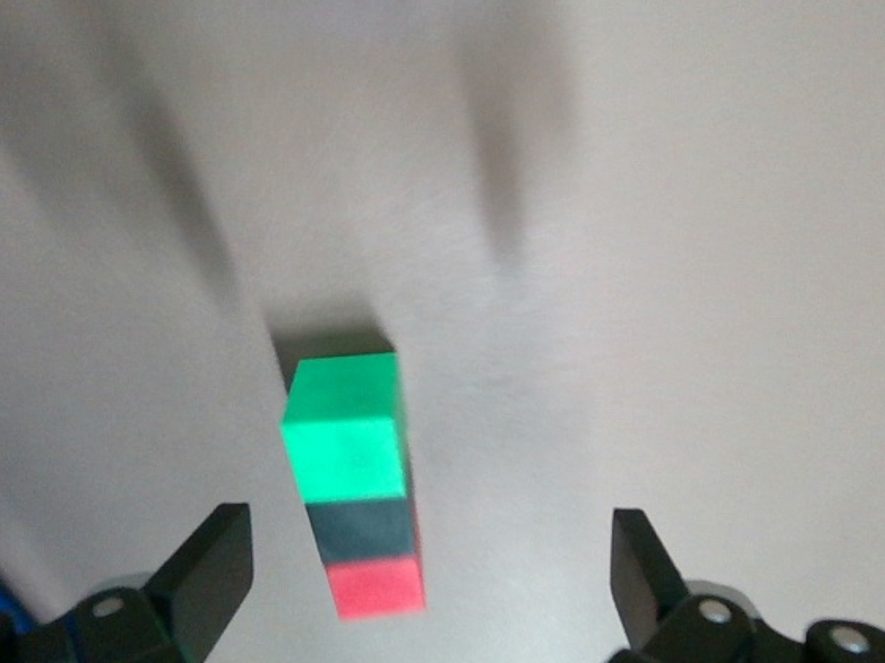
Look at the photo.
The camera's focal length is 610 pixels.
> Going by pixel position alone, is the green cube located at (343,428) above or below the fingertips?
above
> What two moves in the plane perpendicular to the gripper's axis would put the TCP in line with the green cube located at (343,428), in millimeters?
left: 27 millimeters, then up: 28 millimeters
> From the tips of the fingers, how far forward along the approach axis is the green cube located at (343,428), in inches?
~0.6 inches
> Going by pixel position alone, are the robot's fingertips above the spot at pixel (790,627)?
yes
